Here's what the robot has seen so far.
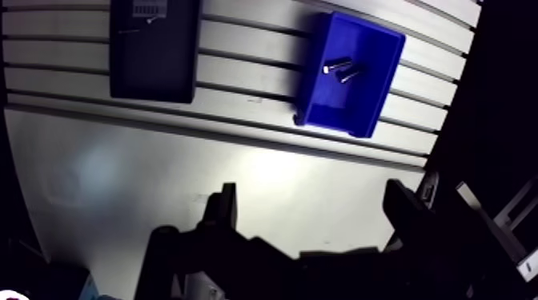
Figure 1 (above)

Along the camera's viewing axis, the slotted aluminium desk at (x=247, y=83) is 43.8cm out.
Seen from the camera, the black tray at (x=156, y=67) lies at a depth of 41.5cm.
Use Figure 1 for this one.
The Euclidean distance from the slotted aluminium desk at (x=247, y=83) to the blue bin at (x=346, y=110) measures 15.6cm.
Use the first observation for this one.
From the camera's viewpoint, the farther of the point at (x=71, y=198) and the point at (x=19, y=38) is the point at (x=71, y=198).
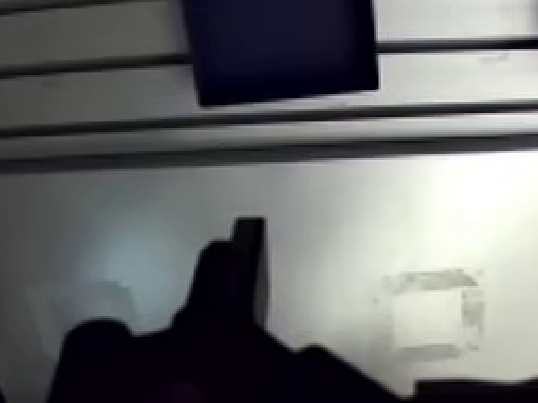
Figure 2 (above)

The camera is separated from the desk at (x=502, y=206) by 54.7cm.
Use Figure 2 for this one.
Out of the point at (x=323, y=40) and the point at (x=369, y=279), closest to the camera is the point at (x=323, y=40).
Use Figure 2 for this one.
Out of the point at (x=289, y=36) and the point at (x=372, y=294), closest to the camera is the point at (x=289, y=36).
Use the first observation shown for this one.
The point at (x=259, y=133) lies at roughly 48.1cm from the camera.
